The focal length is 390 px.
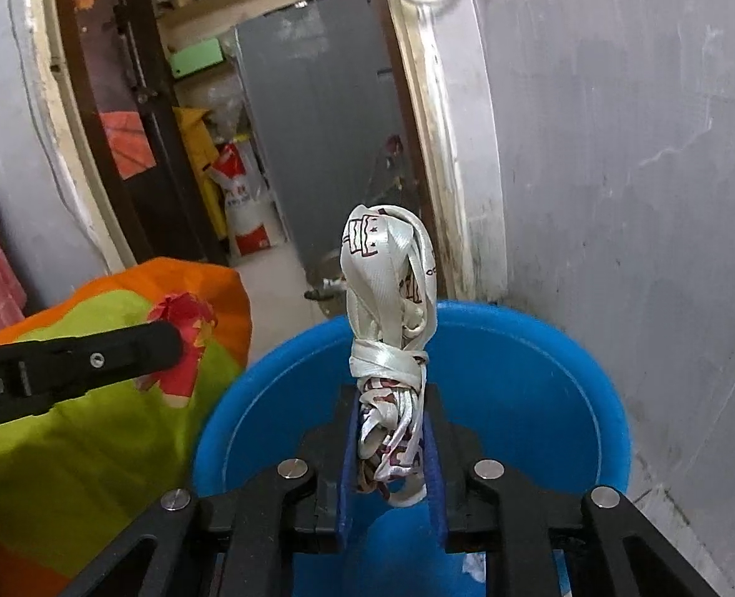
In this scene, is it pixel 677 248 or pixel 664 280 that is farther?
pixel 664 280

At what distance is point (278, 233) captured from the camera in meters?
1.647

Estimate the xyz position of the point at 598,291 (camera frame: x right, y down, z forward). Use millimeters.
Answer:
(380, -10, 551)

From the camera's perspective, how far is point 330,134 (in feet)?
3.298

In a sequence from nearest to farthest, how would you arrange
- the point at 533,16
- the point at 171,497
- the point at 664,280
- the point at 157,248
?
the point at 171,497
the point at 664,280
the point at 533,16
the point at 157,248

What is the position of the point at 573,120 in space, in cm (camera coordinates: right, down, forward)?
(30.3, -26.4, 46.5)

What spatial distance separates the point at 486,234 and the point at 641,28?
1.936ft

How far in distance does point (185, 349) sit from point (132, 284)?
0.581ft

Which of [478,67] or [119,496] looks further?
[478,67]

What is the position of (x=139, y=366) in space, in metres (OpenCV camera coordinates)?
(-0.083, 0.025, 0.120)

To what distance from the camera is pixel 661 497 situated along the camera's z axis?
433 mm

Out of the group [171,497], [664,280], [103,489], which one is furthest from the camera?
[664,280]

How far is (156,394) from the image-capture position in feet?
0.710

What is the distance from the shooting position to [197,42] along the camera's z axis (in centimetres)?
146.6

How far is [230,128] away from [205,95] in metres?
0.209

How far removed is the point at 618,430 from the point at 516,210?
652mm

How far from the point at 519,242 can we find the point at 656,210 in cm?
41.2

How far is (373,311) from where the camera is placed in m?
0.116

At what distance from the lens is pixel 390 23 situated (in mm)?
632

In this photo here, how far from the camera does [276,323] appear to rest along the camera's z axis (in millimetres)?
1145

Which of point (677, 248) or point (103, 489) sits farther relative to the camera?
point (677, 248)

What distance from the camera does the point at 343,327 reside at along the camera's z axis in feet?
1.079

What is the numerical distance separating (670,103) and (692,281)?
0.694 ft
